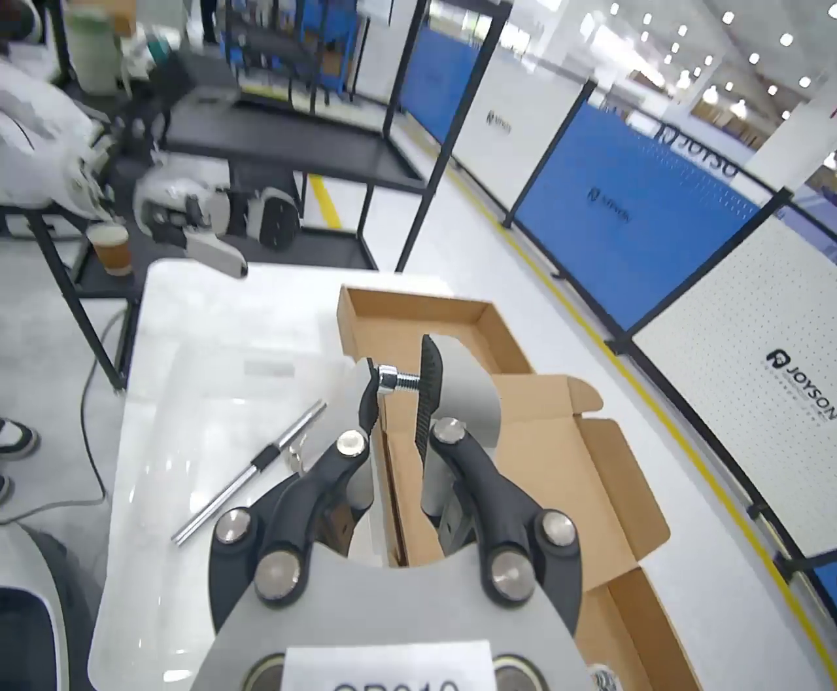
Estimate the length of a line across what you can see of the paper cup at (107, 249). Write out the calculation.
Actual size ≈ 6.2 cm
Endpoints: (95, 251), (128, 248)
Apparent size = sqrt((128 - 95)^2 + (251 - 248)^2) = 33 px
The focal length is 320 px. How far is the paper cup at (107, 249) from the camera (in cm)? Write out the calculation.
Distance = focal length * actual size / apparent size = 320 * 6.2 / 33 = 60.1 cm
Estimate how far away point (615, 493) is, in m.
0.400
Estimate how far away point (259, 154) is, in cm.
65.2
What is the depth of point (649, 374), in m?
1.831
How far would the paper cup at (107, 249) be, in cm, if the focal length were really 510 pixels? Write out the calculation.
Distance = focal length * actual size / apparent size = 510 * 6.2 / 33 = 95.8 cm
